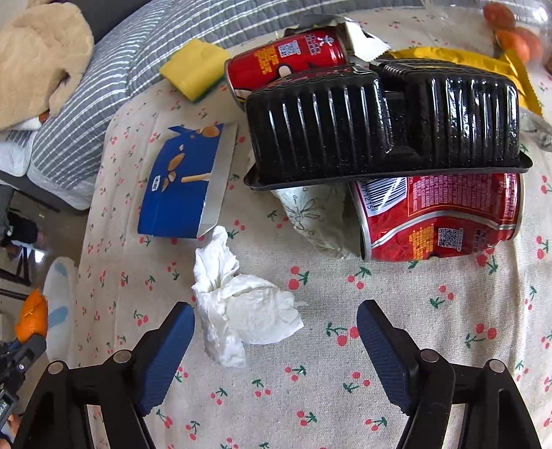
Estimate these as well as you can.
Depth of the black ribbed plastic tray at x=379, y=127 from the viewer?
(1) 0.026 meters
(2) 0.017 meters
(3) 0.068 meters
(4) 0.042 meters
3
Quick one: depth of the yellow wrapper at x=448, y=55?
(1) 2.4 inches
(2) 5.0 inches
2
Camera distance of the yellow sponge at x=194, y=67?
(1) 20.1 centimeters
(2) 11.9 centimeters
1
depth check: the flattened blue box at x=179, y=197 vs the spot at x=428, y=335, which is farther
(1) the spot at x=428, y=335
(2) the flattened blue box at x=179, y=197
2
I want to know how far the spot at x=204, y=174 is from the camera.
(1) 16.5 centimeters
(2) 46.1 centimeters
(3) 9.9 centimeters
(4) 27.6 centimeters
1
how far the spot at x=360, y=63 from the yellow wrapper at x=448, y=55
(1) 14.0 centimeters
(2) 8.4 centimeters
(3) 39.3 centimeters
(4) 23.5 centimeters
2
